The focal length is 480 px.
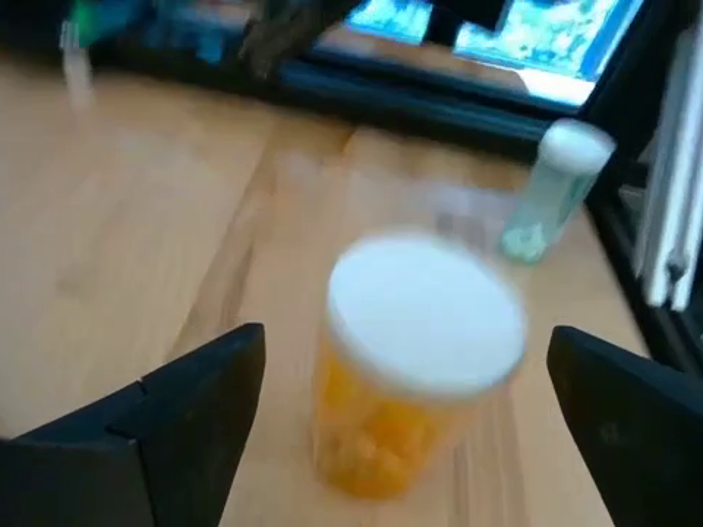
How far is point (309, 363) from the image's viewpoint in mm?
165

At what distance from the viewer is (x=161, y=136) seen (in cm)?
25.0

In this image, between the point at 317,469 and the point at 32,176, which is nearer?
the point at 317,469

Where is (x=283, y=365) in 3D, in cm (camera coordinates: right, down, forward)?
(-2.3, 3.5, 16.3)

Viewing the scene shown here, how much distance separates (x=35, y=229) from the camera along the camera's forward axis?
187 millimetres

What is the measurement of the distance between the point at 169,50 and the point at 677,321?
0.992 ft

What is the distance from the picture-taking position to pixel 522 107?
317 mm

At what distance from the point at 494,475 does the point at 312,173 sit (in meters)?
0.167

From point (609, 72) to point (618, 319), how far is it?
5.67 inches

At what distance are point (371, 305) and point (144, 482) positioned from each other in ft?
0.179

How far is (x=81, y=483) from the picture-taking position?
0.167ft

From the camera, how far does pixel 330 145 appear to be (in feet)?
0.898

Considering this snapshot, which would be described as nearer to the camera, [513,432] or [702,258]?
[513,432]

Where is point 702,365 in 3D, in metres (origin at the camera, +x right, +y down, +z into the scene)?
(0.150, 0.044, 0.196)

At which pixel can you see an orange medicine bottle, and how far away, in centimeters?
(407, 372), 9.2 centimeters

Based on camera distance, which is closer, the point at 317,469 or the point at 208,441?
the point at 208,441

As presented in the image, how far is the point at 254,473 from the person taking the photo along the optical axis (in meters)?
0.135

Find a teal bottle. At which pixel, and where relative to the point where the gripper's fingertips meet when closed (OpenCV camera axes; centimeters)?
(552, 191), offset (7.3, -5.1, 9.1)

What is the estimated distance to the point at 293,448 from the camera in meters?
0.143
